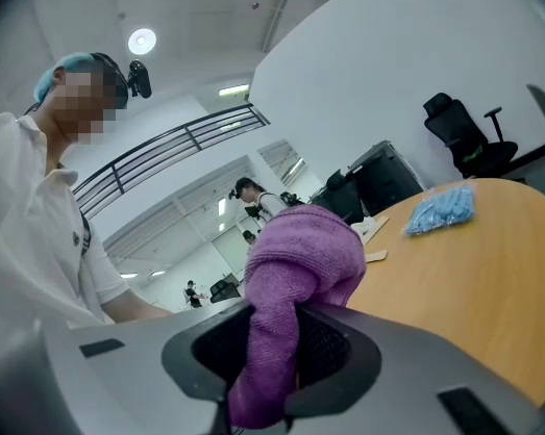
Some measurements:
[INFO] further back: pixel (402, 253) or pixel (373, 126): pixel (373, 126)
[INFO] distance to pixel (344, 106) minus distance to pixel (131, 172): -0.38 metres
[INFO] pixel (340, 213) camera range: 1.93 metres
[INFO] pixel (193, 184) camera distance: 2.37 metres
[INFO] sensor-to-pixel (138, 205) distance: 1.96 metres
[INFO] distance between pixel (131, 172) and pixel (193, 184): 1.19 metres
